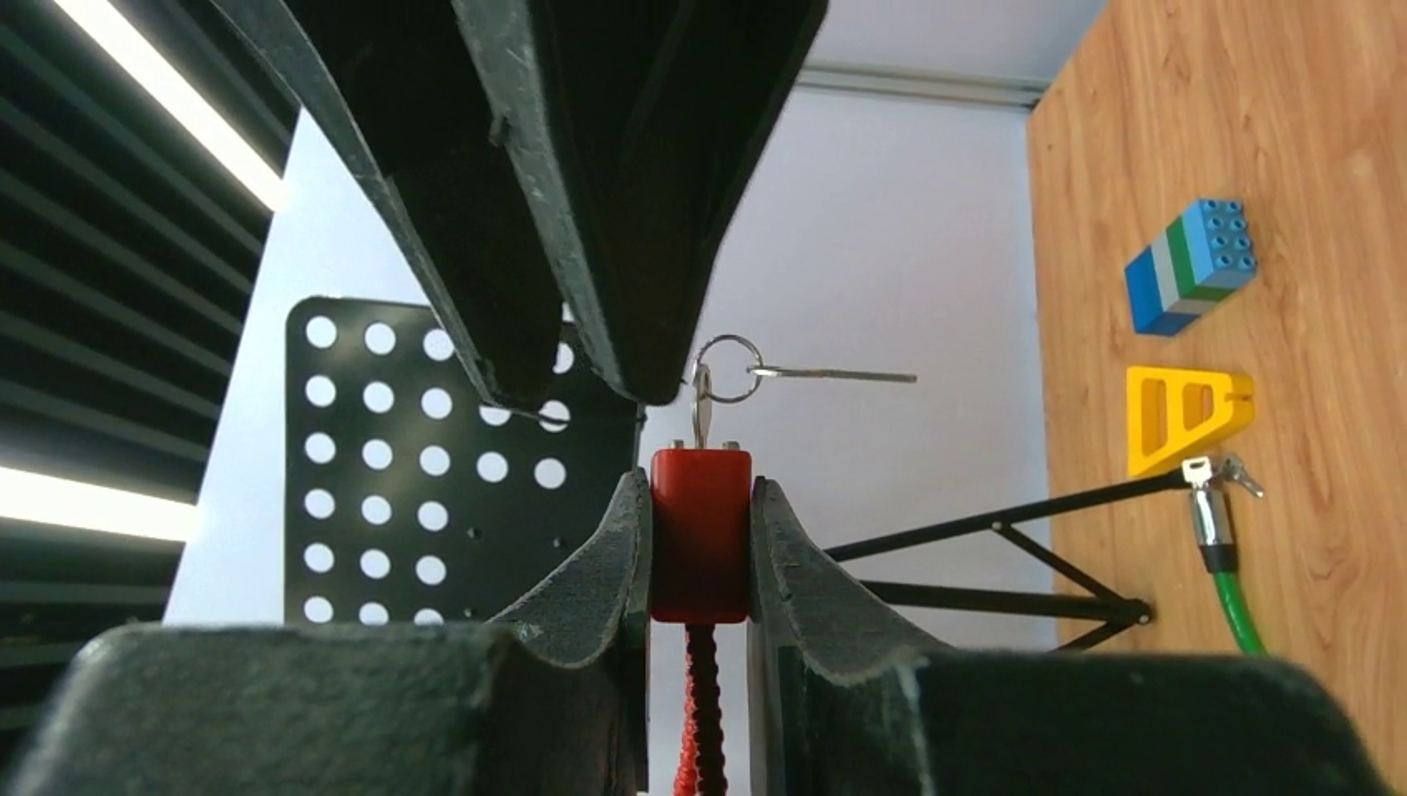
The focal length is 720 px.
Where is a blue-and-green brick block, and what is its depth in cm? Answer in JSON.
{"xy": [1193, 266], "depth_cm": 51.9}
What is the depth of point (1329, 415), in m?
0.43
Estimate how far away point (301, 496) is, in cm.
53.1
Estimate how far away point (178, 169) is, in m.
2.17
